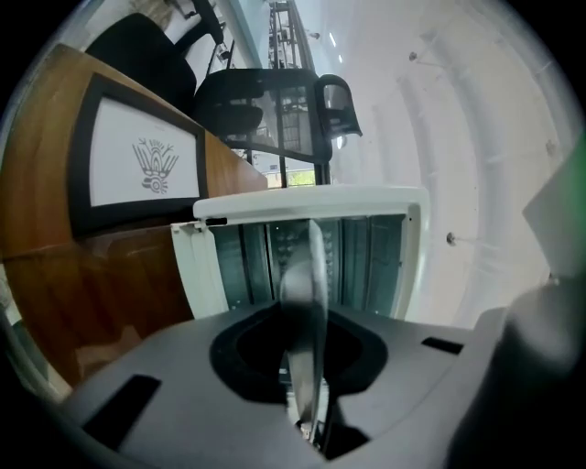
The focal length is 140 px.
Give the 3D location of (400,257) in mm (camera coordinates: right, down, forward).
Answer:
(117, 27, 128)

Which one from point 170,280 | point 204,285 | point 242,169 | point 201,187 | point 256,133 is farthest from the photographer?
point 256,133

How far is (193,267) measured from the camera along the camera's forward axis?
116 millimetres

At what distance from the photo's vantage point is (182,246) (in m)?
0.105

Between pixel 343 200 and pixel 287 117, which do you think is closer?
pixel 343 200

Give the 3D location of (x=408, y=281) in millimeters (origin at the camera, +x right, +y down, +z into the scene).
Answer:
(127, 53, 121)

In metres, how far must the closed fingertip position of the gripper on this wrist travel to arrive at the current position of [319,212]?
0.073

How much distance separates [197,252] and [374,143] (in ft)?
16.293

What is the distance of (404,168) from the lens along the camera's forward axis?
2.667 m

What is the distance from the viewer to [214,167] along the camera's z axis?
18.5 cm

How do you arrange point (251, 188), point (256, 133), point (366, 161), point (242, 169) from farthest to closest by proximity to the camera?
point (366, 161), point (256, 133), point (251, 188), point (242, 169)

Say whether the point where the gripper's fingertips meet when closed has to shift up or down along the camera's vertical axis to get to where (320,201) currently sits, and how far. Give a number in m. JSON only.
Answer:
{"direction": "up", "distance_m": 0.080}

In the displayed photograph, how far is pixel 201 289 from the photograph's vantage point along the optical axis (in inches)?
4.82

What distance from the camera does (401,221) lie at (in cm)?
12.4

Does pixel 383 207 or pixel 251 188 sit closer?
pixel 383 207

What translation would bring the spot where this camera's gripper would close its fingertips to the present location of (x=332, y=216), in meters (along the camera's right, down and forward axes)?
(0.028, -0.068, 0.011)

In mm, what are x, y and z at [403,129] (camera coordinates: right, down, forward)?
(2657, -2503, 2320)

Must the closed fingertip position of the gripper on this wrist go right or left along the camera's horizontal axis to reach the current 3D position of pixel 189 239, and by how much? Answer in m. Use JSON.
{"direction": "left", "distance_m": 0.107}

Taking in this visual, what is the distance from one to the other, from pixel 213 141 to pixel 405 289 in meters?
0.330

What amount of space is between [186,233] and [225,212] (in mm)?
43

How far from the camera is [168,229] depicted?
9.8 cm

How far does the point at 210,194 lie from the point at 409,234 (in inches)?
9.84

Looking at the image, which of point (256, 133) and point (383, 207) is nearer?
point (383, 207)

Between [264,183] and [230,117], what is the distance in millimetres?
285

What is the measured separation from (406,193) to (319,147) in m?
0.459

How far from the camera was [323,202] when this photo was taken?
0.370 ft

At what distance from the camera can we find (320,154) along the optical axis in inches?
18.45
